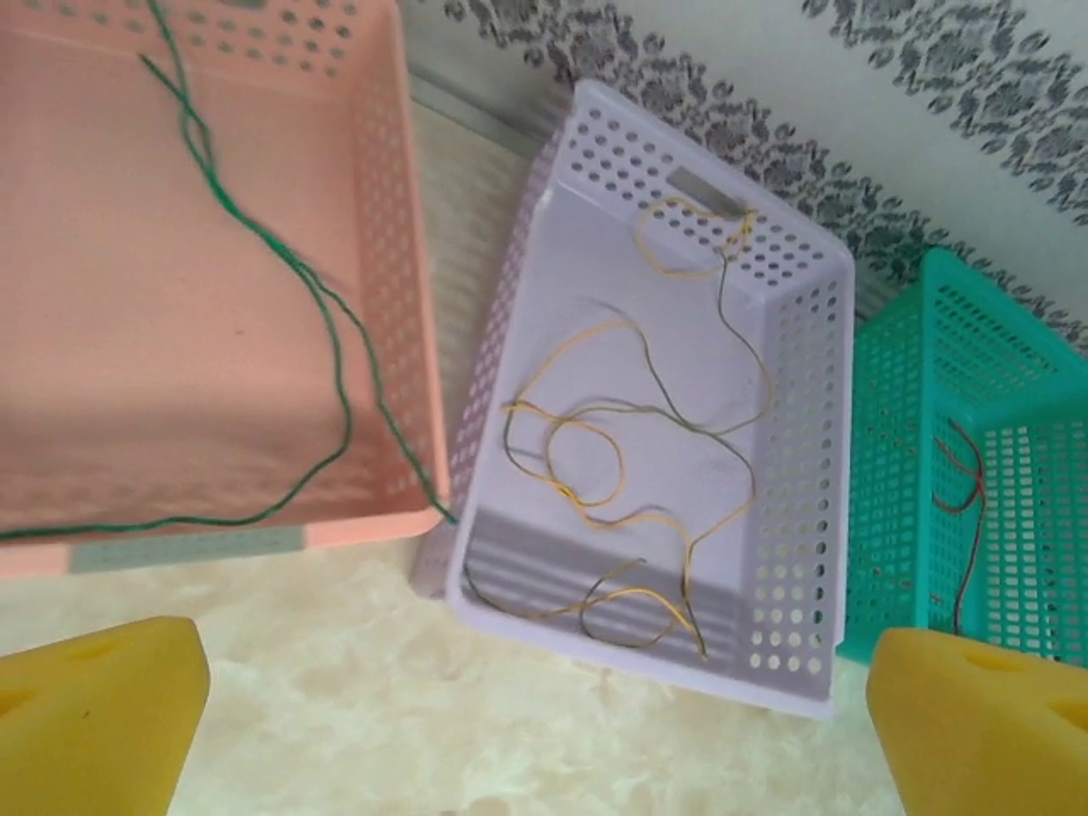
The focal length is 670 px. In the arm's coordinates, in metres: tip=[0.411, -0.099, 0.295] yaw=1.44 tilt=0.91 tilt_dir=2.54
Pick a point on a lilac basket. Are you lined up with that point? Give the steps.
Lilac basket: pixel (791, 510)
Where the gripper would land if it went straight down: (245, 641)
Gap right in the picture ≈ 0.334 m
Gap up in the picture ≈ 0.088 m
Picture right, in the arm's axes = (cos(yaw), sin(yaw)) = (cos(1.44), sin(1.44)) = (0.130, 0.991)
Picture up, in the arm's axes = (-sin(yaw), cos(yaw)) = (-0.991, 0.130)
Move = gap right · picture right + gap up · picture up = 0.334 · (0.130, 0.991) + 0.088 · (-0.991, 0.130) = (-0.044, 0.342) m
Goal = tip + move = (0.411, -0.099) + (-0.044, 0.342) = (0.367, 0.243) m
Distance to move = √((-0.044)² + 0.342²) = 0.345 m
Lined up (within 0.02 m)? 0.345 ≥ 0.02, so no
